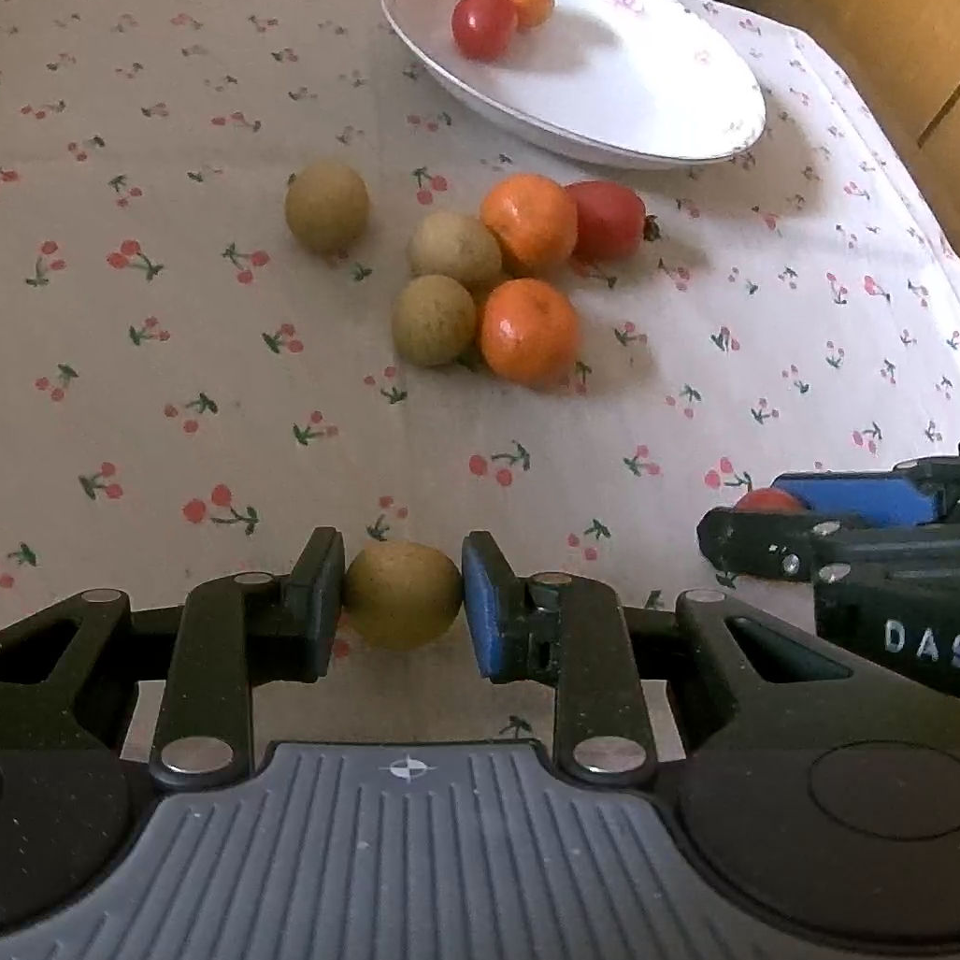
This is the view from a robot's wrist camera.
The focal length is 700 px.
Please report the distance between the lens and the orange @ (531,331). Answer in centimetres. 20.2 centimetres
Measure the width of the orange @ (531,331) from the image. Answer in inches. 1.2 inches
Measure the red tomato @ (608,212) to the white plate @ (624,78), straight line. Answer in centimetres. 13.1 centimetres
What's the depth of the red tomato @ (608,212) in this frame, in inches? 9.3 inches
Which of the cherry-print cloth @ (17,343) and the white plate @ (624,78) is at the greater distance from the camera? the white plate
